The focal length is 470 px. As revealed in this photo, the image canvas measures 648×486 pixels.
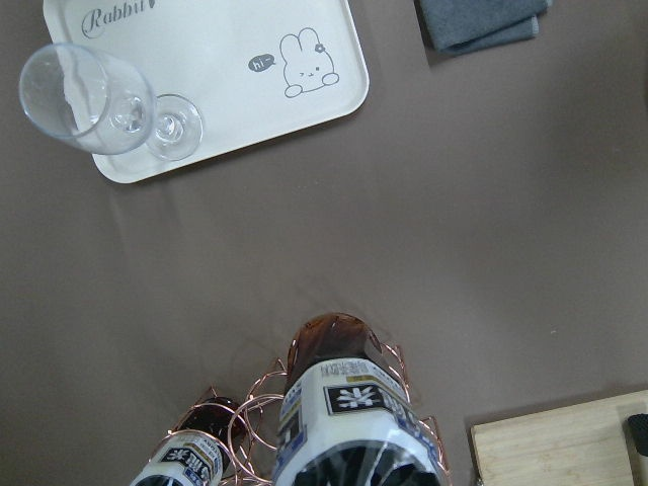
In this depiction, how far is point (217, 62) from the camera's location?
496 mm

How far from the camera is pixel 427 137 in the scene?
1.640 feet

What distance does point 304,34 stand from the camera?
0.49 meters

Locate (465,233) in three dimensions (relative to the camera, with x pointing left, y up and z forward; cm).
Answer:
(-15.3, 0.9, 51.2)

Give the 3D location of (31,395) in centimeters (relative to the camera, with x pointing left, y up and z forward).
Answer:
(34.5, -18.1, 54.8)

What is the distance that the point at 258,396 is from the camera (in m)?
0.53

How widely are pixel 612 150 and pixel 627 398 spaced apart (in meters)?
0.28

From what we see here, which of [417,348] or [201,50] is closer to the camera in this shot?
[201,50]

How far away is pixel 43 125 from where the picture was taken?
314mm

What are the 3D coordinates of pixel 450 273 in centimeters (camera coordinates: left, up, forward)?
(-13.8, -3.6, 51.8)

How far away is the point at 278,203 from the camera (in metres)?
0.51

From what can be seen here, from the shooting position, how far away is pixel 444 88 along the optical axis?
1.618ft

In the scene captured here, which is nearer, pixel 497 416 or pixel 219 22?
pixel 219 22

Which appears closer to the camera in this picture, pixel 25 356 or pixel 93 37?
pixel 93 37

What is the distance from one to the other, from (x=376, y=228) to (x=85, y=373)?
37.5 cm

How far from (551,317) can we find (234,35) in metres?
0.46

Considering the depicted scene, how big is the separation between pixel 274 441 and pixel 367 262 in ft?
0.78

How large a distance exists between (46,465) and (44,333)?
16.3cm

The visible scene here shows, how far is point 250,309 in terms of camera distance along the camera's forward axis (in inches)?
20.85

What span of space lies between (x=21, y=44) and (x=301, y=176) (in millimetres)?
332

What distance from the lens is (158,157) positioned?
507 mm
